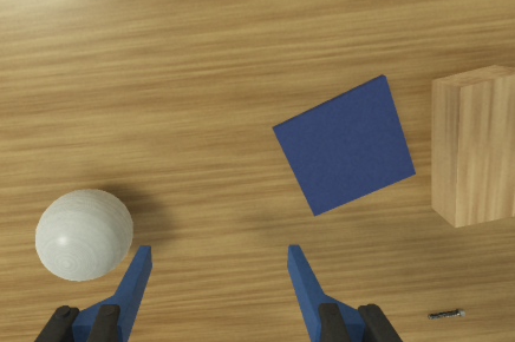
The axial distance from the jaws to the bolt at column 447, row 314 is 80 millimeters.
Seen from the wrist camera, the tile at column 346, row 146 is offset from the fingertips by 83 millimeters to the right.
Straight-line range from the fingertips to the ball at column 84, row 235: 80 millimeters.
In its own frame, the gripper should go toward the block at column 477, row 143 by 150 millimeters to the right and 43 millimeters up.
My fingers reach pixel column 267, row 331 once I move 41 millimeters to the right, 141 millimeters down and 88 millimeters forward.
